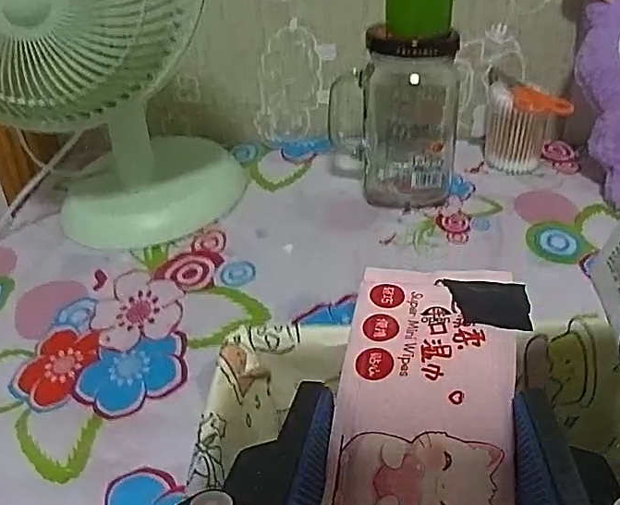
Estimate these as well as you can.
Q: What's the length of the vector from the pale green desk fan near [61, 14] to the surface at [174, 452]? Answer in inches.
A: 10.1 in.
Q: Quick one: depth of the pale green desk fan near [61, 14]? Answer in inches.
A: 11.7 in.
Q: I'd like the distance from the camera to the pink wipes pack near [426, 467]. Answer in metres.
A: 0.107 m.
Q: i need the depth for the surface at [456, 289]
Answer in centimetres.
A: 13.5 cm.
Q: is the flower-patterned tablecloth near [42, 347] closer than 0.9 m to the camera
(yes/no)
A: Yes.
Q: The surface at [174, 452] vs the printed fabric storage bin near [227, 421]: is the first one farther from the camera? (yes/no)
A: Yes.
